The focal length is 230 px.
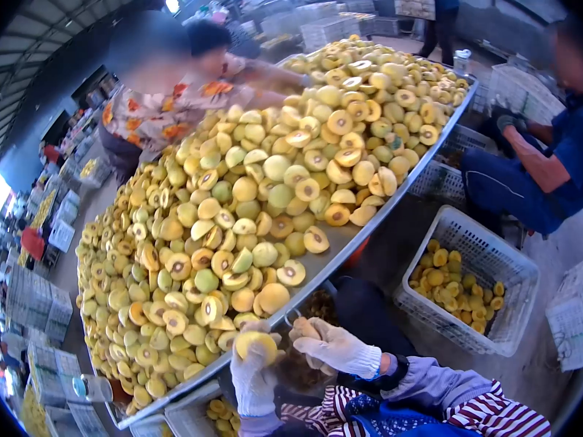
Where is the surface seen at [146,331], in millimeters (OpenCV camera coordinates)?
(-403, 317, 469)

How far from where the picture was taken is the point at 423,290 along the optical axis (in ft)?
2.303

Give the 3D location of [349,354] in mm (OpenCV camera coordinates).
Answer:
(82, 191, 267)

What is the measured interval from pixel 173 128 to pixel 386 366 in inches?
41.52

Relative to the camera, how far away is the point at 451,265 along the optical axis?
0.734m

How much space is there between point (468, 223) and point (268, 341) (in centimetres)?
78.9

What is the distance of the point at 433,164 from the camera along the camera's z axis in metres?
0.811

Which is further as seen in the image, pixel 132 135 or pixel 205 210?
pixel 132 135

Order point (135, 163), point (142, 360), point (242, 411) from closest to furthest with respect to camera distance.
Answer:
point (242, 411)
point (142, 360)
point (135, 163)

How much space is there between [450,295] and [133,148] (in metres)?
1.580

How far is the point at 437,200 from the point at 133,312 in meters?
1.316

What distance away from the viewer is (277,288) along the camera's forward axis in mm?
514

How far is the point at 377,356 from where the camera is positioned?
0.262m

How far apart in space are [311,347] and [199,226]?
41.9 centimetres

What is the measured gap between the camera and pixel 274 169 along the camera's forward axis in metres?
0.588

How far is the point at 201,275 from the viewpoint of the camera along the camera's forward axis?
0.509m

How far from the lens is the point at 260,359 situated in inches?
11.33

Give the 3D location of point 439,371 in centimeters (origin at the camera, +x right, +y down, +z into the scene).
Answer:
(23.4, 24.4, 23.3)

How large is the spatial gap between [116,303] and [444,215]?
1161mm

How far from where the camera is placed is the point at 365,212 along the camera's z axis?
0.538 m

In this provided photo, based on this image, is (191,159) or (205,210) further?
(191,159)

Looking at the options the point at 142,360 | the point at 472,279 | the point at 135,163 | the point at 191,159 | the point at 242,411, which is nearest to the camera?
the point at 242,411

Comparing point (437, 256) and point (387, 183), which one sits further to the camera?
point (437, 256)
